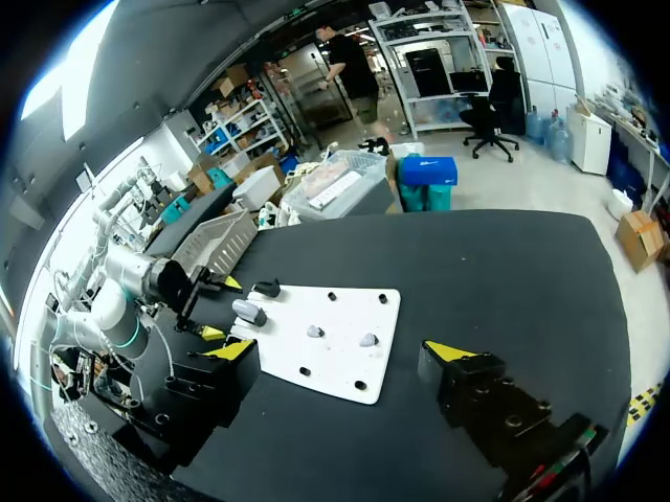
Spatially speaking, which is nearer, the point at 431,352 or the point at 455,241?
the point at 431,352

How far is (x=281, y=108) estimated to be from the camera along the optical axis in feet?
8.727

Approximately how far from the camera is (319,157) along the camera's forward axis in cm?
335.7

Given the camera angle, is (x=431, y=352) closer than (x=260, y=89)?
Yes

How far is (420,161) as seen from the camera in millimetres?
1176

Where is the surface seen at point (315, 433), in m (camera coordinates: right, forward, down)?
(-0.030, 0.211, 0.211)

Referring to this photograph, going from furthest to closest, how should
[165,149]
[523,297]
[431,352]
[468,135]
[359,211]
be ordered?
[165,149], [468,135], [359,211], [523,297], [431,352]

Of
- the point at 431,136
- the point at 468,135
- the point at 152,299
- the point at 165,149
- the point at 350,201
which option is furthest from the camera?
the point at 165,149

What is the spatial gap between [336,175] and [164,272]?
827 mm

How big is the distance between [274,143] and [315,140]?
743mm

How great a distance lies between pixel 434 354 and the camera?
83mm

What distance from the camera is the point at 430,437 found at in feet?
0.536

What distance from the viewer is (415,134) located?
97.56 inches

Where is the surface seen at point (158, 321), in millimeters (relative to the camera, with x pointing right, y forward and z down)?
(-631, 559, 206)

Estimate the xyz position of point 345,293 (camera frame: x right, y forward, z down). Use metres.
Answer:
(0.010, 0.331, 0.047)

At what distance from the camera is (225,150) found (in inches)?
143.28

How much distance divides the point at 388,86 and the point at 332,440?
5.167 meters

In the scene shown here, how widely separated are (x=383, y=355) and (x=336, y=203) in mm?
617

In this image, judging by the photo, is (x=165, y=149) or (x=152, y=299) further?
(x=165, y=149)

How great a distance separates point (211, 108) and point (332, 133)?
8.213 ft

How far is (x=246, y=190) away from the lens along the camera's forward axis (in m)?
1.608

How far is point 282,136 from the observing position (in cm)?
301.8

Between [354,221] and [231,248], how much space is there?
0.331 metres
